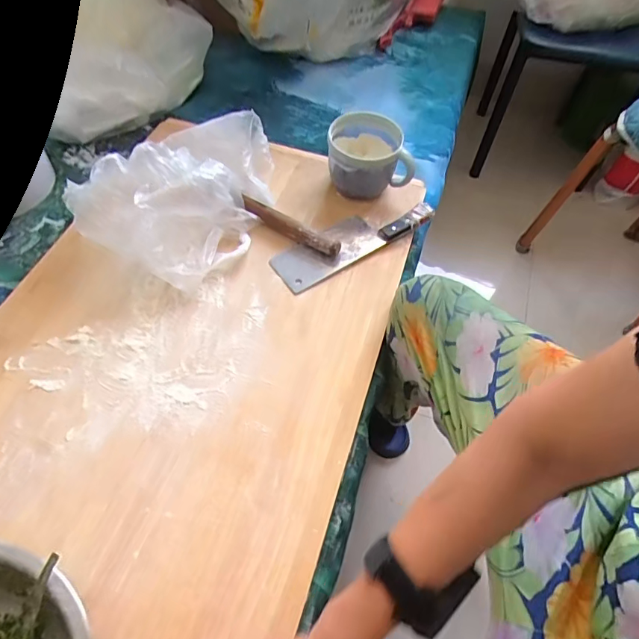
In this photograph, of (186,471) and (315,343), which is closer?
(186,471)

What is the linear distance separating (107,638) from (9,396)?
30.3 cm

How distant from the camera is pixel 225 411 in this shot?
1.837 ft

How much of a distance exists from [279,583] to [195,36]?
2.908 feet

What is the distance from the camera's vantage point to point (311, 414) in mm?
562

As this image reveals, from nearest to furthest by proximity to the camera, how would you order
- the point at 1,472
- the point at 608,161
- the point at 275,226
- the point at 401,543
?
the point at 401,543
the point at 1,472
the point at 275,226
the point at 608,161

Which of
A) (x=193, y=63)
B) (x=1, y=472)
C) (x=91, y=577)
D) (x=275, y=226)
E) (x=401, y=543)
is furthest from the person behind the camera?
(x=193, y=63)

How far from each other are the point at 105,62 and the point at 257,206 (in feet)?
1.18

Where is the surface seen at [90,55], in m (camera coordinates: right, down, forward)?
(-0.375, -0.432, 0.746)

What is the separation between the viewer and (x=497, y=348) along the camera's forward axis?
49.5cm

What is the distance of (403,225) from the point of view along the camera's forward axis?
2.348 feet

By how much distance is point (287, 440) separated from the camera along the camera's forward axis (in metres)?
0.55

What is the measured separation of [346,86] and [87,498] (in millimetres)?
869

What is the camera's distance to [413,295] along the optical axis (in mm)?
572

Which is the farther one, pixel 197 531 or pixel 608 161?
pixel 608 161

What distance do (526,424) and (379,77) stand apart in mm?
895

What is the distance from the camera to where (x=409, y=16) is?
1044mm

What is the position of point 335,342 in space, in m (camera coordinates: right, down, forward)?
(0.022, 0.031, 0.621)

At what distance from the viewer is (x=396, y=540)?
318mm

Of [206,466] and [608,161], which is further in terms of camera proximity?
[608,161]

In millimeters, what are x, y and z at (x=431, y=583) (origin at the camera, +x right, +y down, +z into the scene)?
(77, 180, 311)

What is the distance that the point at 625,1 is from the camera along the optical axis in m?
1.01

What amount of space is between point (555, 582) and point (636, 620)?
7.2cm
